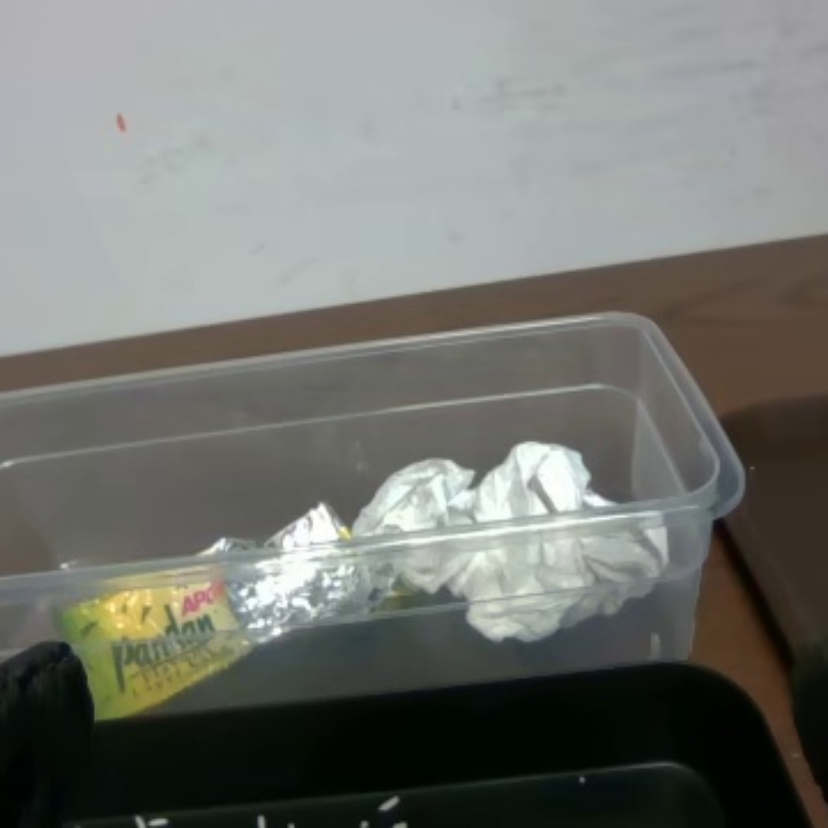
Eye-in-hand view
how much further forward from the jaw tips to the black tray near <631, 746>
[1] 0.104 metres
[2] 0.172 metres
1
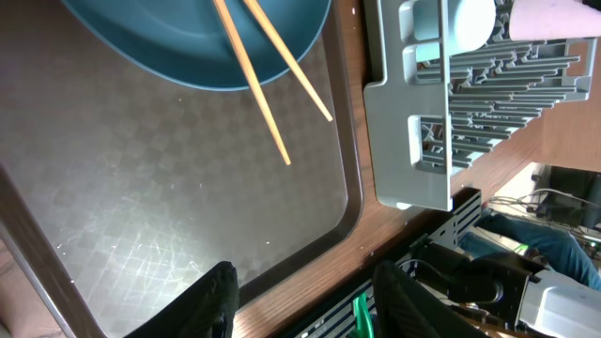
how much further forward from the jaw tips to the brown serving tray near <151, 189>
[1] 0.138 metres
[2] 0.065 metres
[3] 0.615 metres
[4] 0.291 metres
1
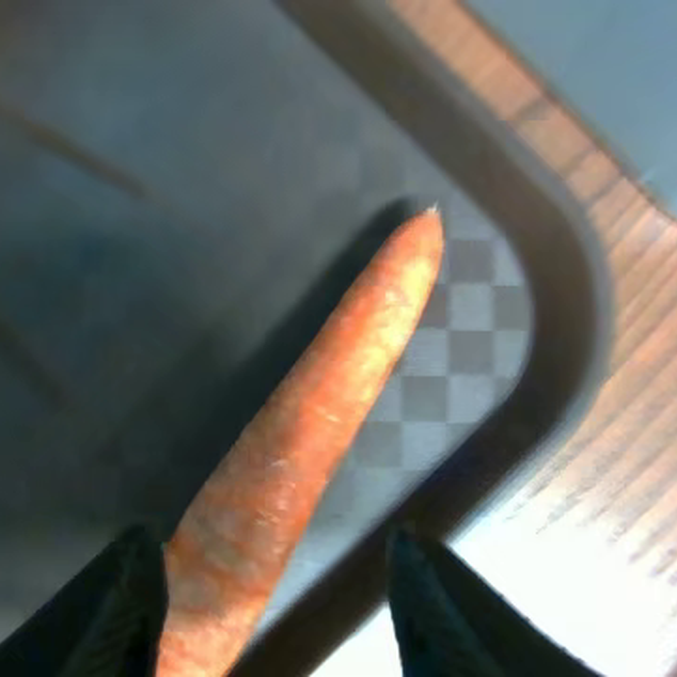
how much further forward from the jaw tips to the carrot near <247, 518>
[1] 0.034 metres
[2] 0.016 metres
1
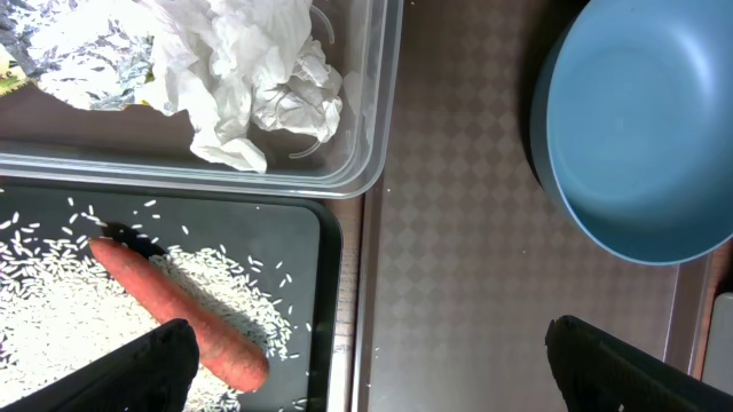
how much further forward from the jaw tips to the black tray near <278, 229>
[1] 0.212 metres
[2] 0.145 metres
2
